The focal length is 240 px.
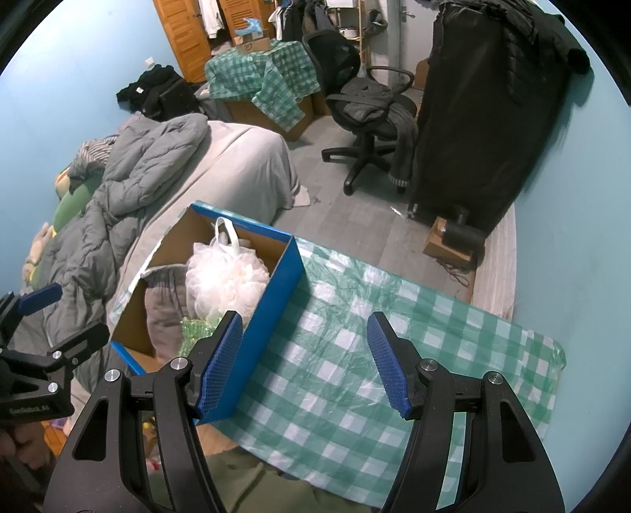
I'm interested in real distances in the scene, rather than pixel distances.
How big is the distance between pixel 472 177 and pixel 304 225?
89.1 cm

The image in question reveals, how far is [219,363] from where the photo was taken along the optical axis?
0.284 ft

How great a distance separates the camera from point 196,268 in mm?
345

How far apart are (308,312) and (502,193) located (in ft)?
3.13

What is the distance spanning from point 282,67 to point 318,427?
1742 millimetres

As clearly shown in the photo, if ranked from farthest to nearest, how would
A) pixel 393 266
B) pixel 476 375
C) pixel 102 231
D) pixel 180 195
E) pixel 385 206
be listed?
pixel 385 206, pixel 393 266, pixel 180 195, pixel 102 231, pixel 476 375

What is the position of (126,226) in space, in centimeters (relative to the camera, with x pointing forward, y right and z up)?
(82.9, -76.1, 12.5)

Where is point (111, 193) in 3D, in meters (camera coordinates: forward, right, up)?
(0.789, -0.850, 0.275)

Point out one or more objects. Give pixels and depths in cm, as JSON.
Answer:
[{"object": "pouf", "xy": [228, 284], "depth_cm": 32.7}, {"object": "box", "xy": [268, 315], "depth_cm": 34.6}, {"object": "bare green-checked cloth", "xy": [355, 375], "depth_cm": 33.8}]

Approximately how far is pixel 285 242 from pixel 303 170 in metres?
1.30

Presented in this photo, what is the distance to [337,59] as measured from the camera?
977 mm

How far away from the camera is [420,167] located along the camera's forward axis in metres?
0.91

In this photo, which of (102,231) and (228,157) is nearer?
(102,231)

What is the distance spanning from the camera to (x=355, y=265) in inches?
16.64

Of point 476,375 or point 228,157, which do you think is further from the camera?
point 228,157

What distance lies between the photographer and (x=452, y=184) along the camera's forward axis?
2.890 ft

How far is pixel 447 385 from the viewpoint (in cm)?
6.4

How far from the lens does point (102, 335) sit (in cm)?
11.3
